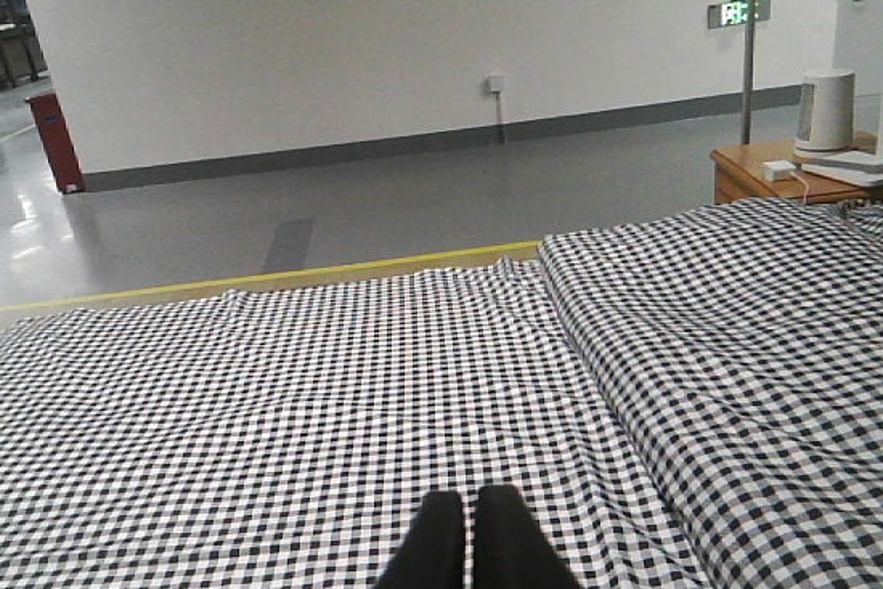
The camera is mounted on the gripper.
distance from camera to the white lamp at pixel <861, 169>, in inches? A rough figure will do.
Around 67 in
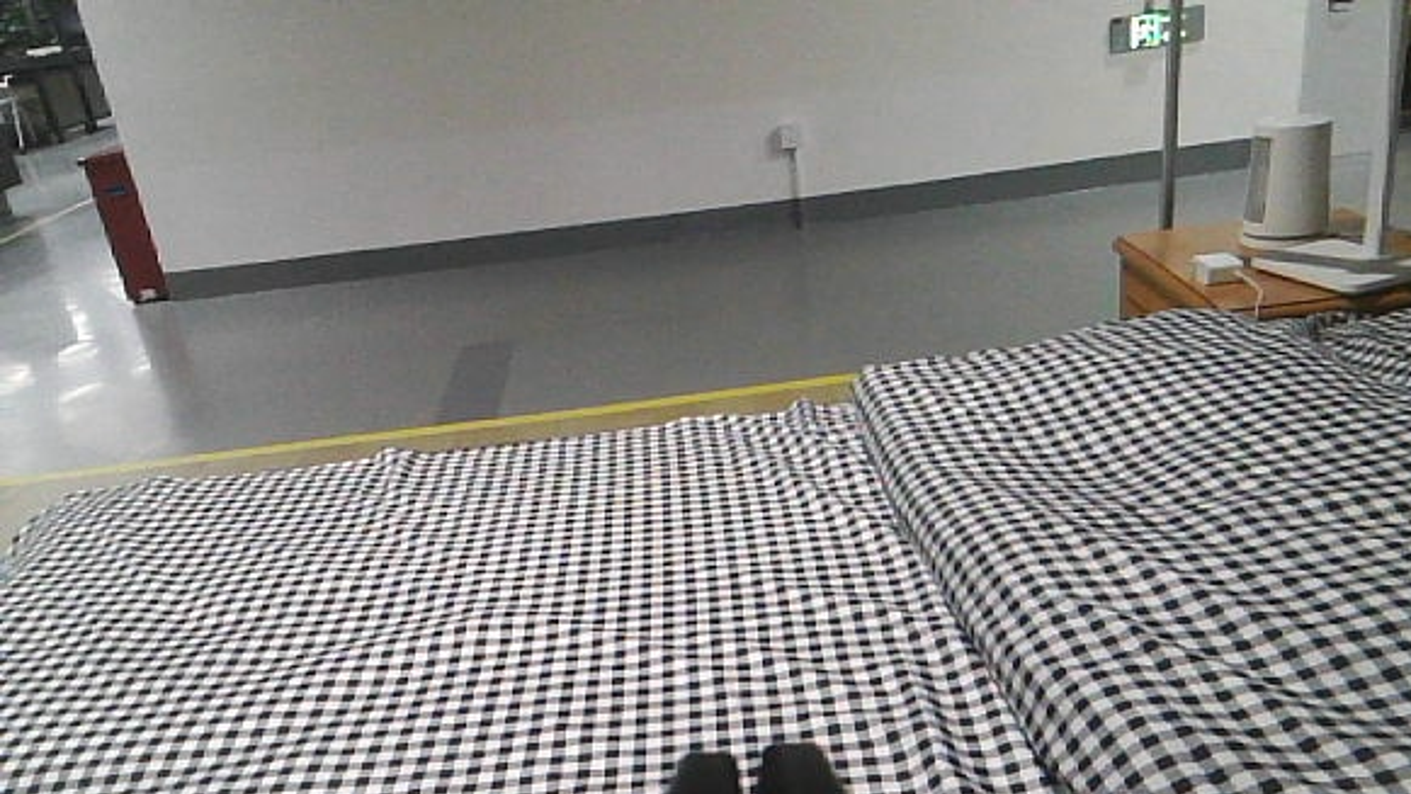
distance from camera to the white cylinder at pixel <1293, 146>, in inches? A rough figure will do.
Around 71 in
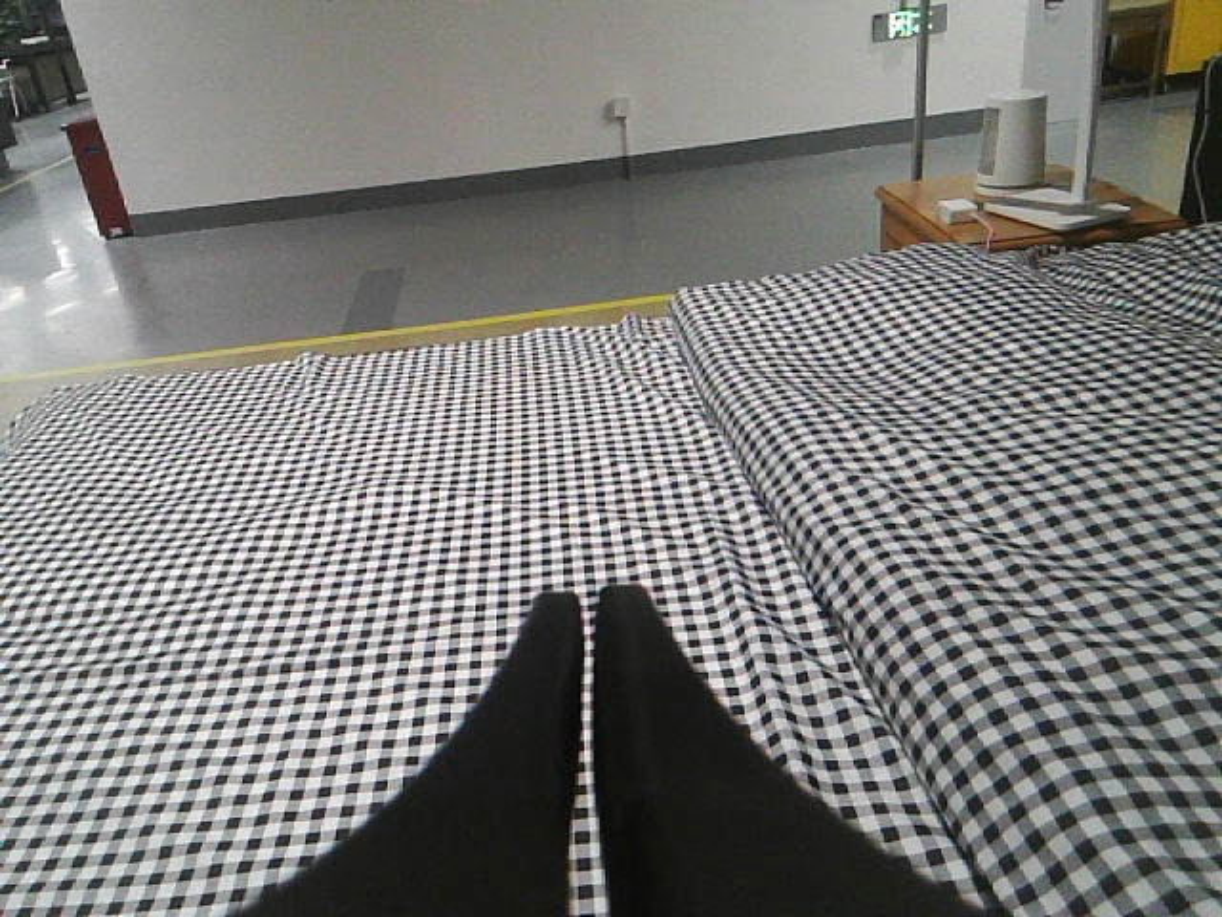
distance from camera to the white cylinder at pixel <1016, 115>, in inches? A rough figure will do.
Around 71 in
